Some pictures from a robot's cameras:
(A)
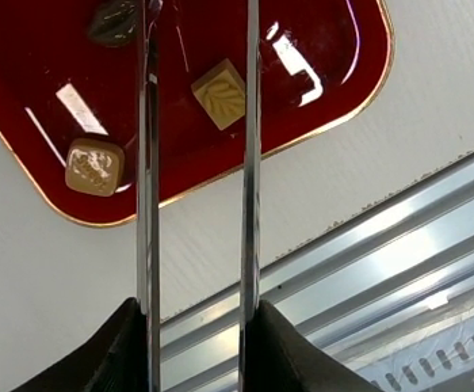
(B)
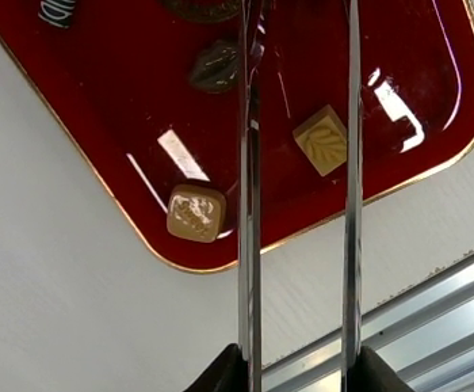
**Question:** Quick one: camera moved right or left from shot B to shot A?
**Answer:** right

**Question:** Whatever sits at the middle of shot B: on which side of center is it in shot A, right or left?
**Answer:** left

